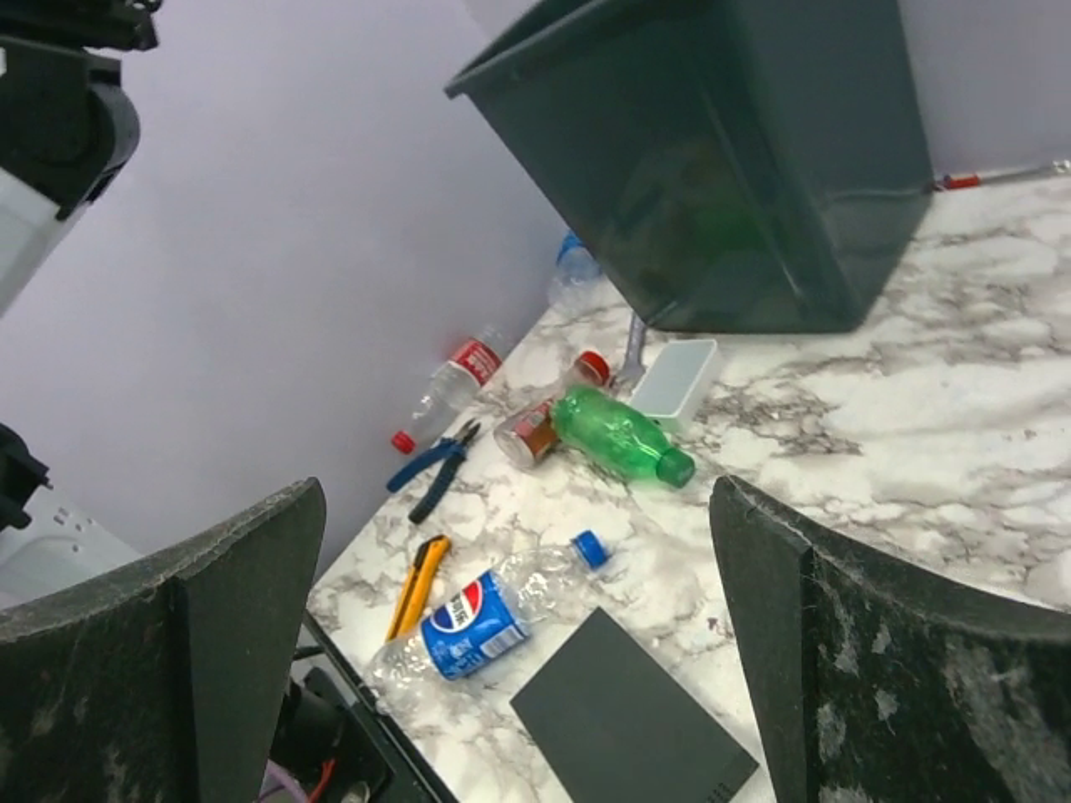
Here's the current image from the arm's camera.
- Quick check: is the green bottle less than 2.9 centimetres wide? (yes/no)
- no
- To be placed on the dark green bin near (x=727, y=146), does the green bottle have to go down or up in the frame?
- up
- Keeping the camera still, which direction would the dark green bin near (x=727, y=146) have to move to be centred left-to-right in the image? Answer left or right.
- left
